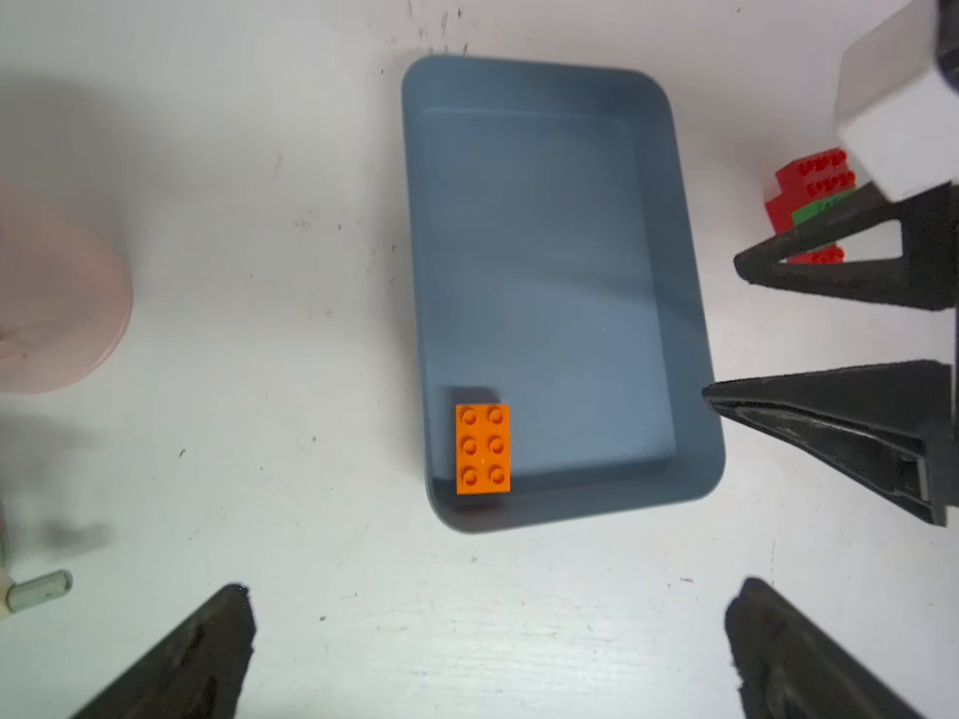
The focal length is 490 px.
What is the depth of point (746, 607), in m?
0.091
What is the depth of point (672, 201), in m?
0.339
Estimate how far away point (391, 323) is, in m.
0.307
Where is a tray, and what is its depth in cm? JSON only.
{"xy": [559, 93], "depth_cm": 33.8}
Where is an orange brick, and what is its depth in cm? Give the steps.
Location: (482, 448)
Endpoints: (455, 449), (509, 448)
Apparent span = sqrt((509 - 455)^2 + (449 - 448)^2) = 54 px
True span: about 3.2 cm
Depth = focal length * true span / apparent span = 490 * 3.2 / 54 = 29.0 cm
